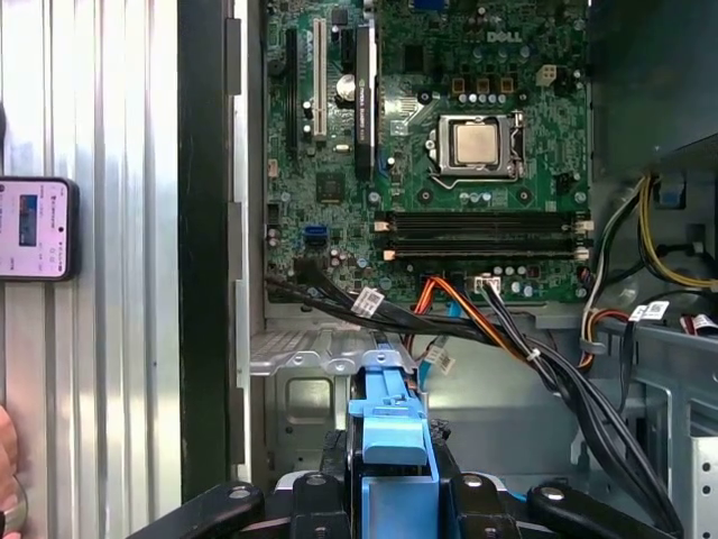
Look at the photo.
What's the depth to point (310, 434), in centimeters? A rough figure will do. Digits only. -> 35
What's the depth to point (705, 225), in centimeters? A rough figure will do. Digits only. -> 35
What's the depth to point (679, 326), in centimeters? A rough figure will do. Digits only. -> 25
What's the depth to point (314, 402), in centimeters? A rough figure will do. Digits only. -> 35
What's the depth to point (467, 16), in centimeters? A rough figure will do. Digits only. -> 33
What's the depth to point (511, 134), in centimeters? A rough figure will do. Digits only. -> 33
